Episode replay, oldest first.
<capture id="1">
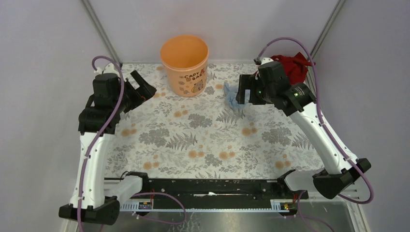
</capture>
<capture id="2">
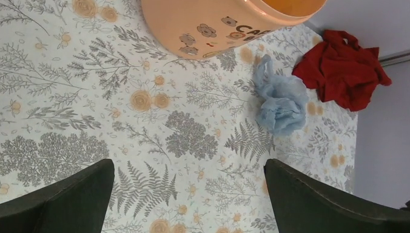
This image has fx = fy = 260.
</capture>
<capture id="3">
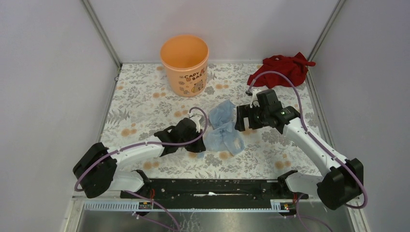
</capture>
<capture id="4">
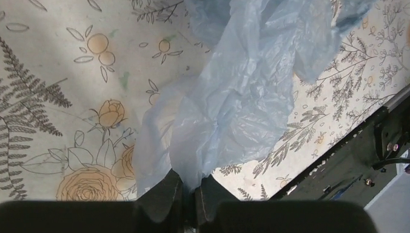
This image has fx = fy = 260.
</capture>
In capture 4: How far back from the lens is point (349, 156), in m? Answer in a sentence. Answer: It's 0.314 m away.
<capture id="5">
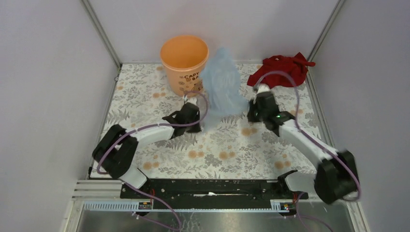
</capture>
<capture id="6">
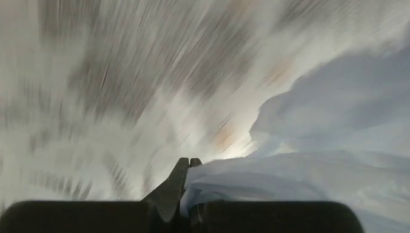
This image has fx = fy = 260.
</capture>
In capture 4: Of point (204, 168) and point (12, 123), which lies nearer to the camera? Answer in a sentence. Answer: Point (204, 168) is in front.
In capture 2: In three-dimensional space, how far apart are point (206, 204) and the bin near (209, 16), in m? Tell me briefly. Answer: Roughly 0.354 m.
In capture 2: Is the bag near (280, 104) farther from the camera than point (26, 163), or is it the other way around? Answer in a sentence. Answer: The bag near (280, 104) is the farther one.
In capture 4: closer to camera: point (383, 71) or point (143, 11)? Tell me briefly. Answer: Closer: point (143, 11)
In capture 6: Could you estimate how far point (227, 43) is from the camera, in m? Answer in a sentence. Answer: It's 0.192 m away.
